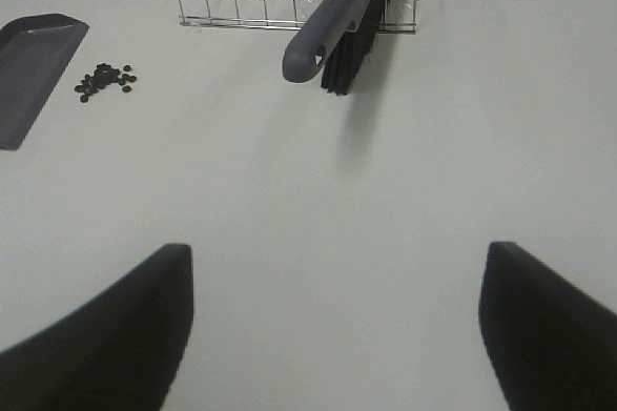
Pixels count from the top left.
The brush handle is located 36.8 centimeters from the end effector's fingertips.
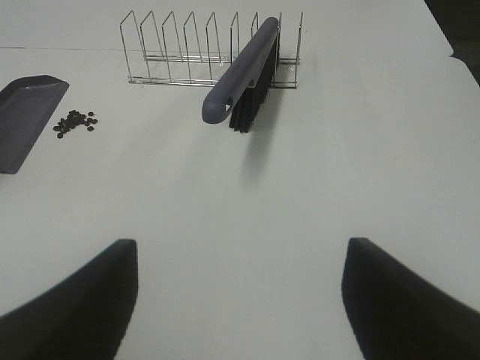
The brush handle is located 36.7 centimeters from the end effector's fingertips.
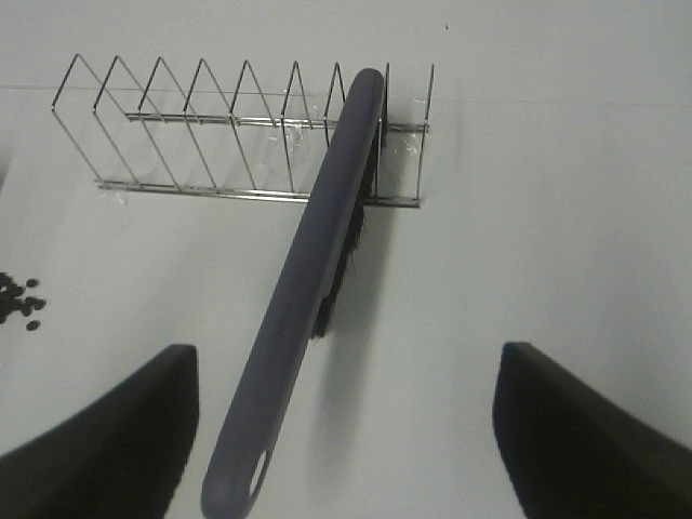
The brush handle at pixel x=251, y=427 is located 18.3 centimeters from the end effector's fingertips.
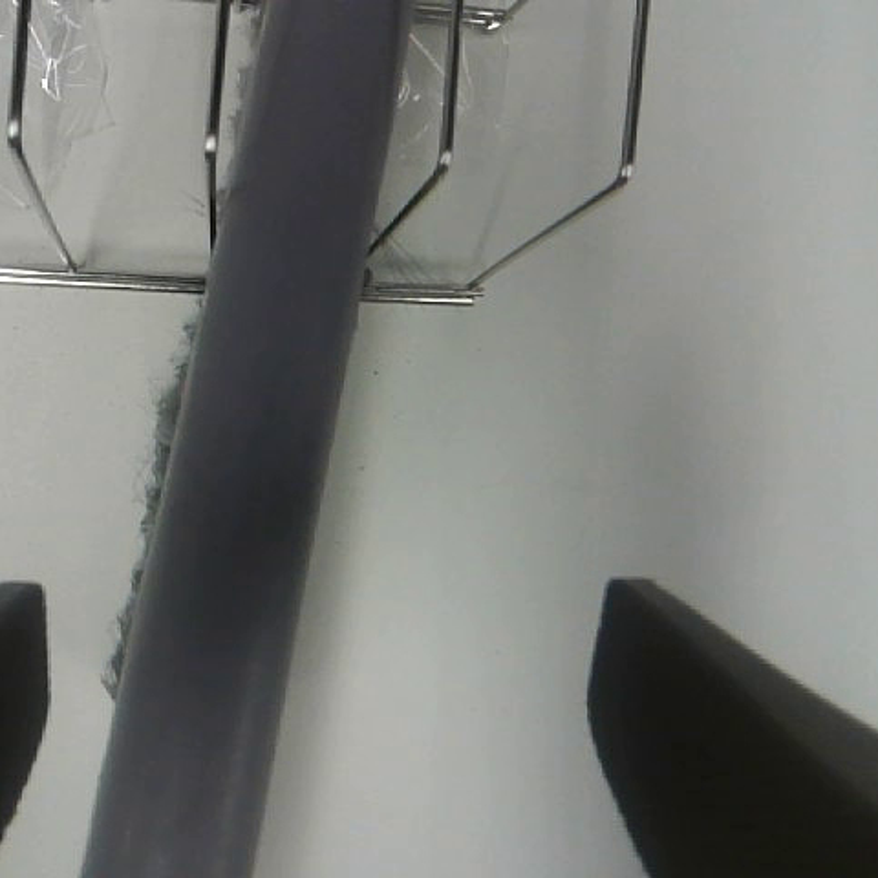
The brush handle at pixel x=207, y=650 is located 3.7 centimeters from the end effector's fingertips.
